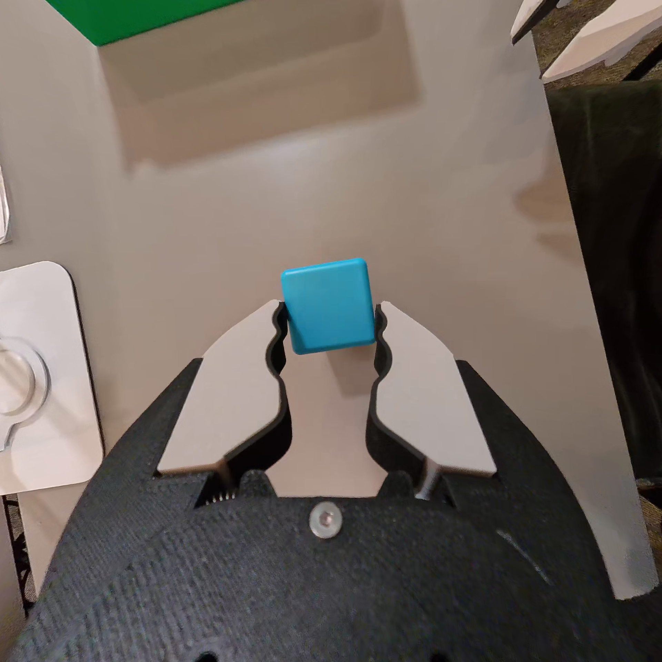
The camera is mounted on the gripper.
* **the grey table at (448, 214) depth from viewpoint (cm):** 24.2
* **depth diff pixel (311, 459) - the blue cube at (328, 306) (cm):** 12.5
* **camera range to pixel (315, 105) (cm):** 25.4
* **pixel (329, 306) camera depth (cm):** 13.2
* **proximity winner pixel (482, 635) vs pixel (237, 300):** pixel (482, 635)
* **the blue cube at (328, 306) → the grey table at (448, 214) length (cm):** 17.6
